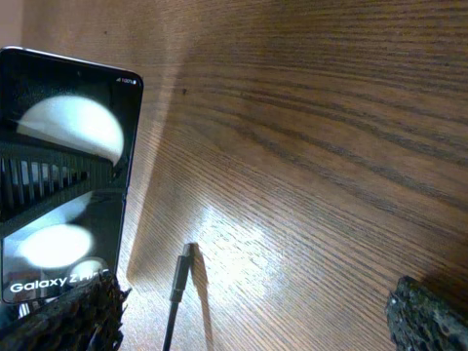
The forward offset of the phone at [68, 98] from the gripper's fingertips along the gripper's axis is 10 centimeters.
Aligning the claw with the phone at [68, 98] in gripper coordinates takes 11 centimeters to the left and 4 centimeters up.
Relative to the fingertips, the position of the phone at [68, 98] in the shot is higher.
